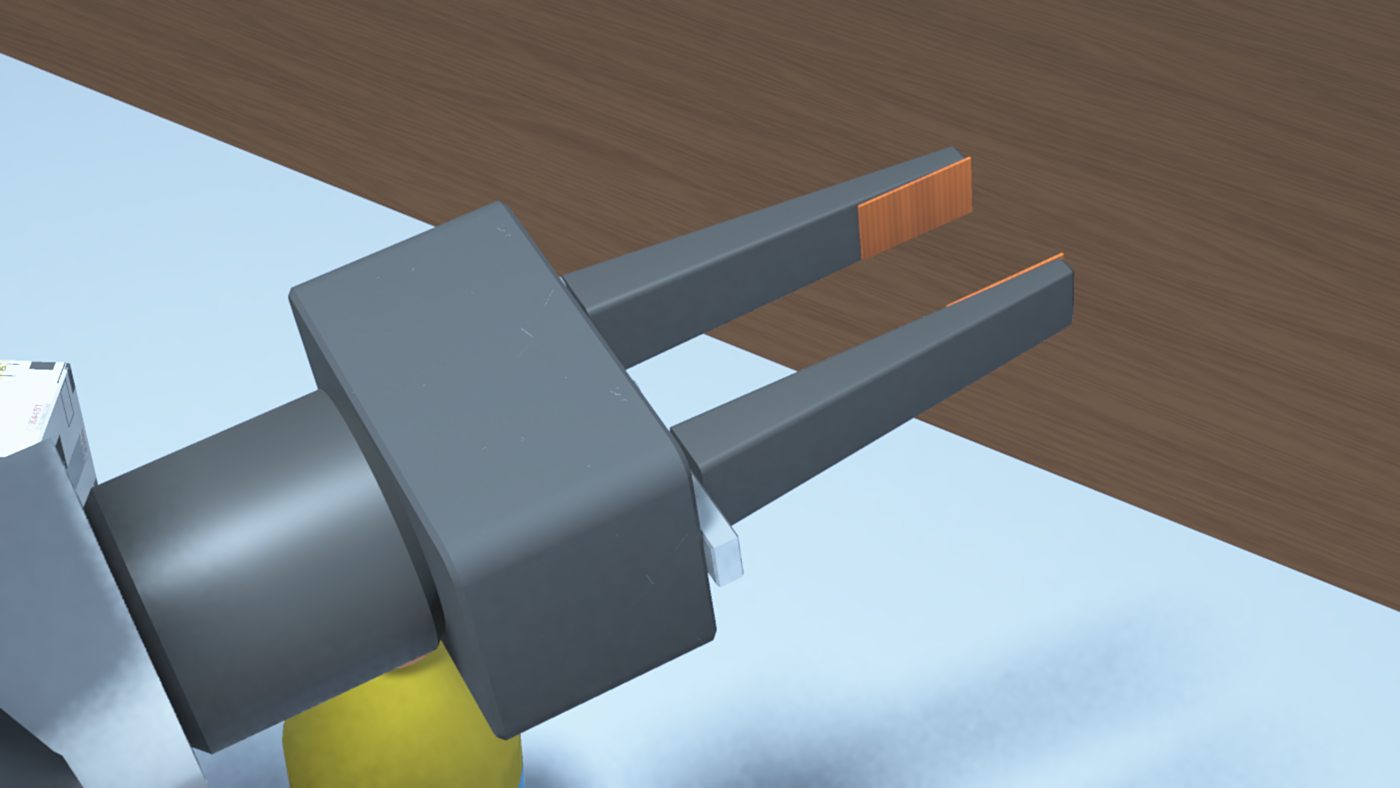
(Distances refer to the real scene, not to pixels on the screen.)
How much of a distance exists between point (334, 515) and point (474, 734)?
0.229 metres

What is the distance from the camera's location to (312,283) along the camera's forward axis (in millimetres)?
472

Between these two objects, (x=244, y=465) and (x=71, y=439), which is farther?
(x=71, y=439)

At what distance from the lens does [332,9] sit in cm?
229.9

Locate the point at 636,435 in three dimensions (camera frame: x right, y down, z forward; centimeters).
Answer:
(-1.2, 0.8, 43.4)

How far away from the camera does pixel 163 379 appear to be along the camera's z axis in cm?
97.1

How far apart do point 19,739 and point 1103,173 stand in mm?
1787

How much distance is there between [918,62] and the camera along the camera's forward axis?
223.7 centimetres

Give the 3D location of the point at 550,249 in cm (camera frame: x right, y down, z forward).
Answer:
(-12.9, -12.5, 202.1)

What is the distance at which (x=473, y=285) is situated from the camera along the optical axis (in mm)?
466

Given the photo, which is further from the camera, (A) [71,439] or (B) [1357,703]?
(B) [1357,703]

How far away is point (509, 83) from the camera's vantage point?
2206 mm

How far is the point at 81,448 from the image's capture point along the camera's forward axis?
2.456ft

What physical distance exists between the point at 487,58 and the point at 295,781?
1639mm

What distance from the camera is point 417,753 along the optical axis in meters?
0.644

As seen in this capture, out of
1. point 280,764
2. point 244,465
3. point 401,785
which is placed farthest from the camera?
point 280,764

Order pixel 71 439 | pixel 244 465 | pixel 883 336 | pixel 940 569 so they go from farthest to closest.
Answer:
pixel 940 569 → pixel 71 439 → pixel 883 336 → pixel 244 465

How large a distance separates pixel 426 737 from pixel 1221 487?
125.8cm

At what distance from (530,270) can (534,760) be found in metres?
0.388

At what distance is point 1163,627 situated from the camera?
871mm

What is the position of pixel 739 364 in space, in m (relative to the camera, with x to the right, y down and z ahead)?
(0.017, -0.012, 0.980)

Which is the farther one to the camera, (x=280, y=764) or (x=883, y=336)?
(x=280, y=764)

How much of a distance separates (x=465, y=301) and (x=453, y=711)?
21.5 cm
